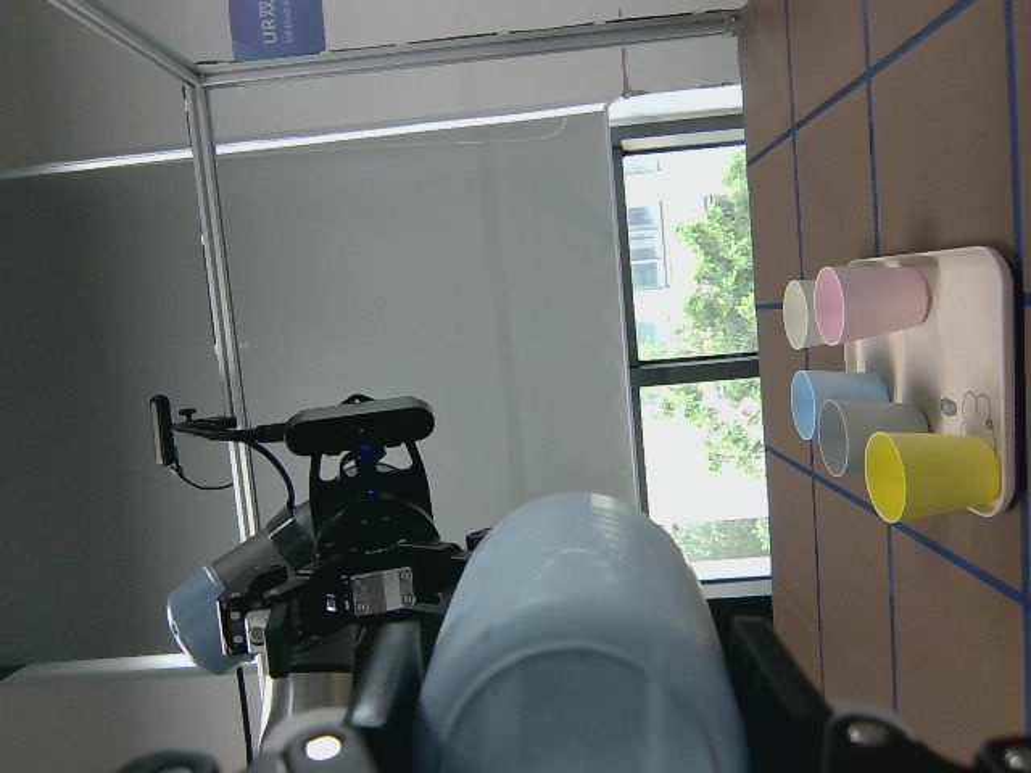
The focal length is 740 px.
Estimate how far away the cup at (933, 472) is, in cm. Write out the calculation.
Actual size ≈ 6.6 cm
Edges: (933, 434), (933, 514)
Apparent size = 514 − 434 = 80 px
Distance from the camera = focal length × actual size ÷ apparent size = 740 × 6.6 ÷ 80 = 61.0 cm
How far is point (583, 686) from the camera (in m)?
0.130
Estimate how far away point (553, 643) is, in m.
0.131
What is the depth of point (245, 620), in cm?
36.0
